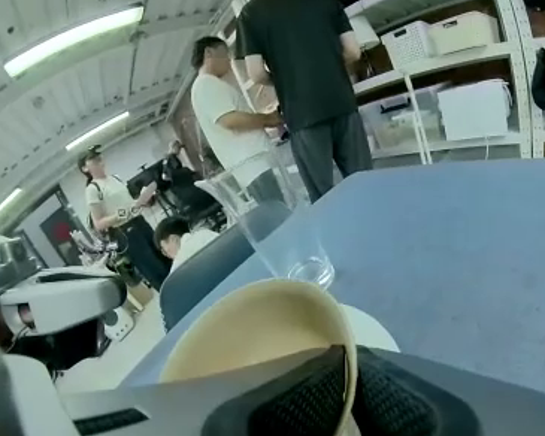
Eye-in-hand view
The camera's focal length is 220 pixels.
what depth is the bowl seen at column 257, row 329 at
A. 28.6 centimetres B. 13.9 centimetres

B

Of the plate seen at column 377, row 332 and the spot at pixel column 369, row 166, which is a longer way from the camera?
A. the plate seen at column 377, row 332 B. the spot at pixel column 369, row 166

B

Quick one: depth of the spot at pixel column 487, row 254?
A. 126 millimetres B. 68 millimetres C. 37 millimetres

A

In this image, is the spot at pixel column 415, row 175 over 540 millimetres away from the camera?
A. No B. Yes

A

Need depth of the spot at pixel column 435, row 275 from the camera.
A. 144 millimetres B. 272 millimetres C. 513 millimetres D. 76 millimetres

A

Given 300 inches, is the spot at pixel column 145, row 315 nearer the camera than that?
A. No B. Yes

B

